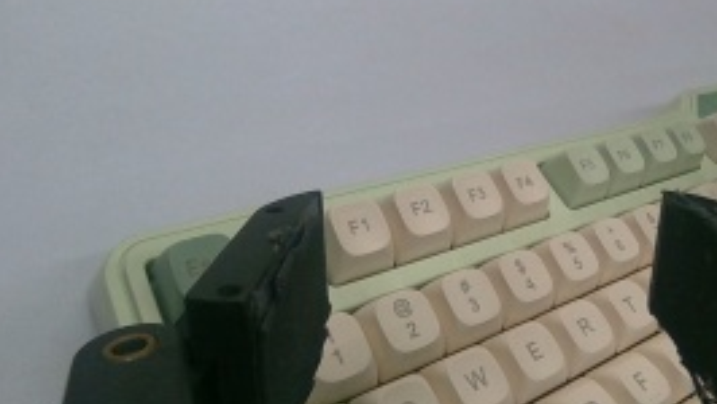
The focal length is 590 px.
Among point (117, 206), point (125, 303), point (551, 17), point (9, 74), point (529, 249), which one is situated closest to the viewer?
point (125, 303)

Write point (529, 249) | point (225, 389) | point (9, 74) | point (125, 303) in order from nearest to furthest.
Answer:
point (225, 389) < point (125, 303) < point (529, 249) < point (9, 74)

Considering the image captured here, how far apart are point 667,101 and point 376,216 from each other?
0.229 meters

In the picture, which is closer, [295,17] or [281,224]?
[281,224]

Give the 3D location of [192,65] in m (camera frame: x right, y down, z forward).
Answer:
(-0.062, -0.051, 0.232)

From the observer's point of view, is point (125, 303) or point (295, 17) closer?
point (125, 303)

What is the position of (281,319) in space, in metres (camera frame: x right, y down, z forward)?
(-0.010, 0.016, 0.081)

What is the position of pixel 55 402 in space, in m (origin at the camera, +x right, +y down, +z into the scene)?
(-0.069, 0.046, 0.141)

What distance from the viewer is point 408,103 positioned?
0.805ft

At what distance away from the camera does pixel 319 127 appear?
0.735 ft

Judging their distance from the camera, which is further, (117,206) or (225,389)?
(117,206)

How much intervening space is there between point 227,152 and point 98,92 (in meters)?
0.049

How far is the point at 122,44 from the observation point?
23.2cm

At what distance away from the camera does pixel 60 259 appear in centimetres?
16.6

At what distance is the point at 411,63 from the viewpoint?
0.266 m

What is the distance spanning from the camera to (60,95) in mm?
208

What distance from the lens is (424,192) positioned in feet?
0.507

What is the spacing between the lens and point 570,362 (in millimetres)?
141

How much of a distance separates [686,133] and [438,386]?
14.6cm

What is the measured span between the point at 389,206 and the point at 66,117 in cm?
11.7

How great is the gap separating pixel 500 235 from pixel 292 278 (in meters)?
0.091

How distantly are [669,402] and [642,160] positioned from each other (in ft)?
0.283

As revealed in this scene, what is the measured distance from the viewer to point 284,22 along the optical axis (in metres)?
0.265
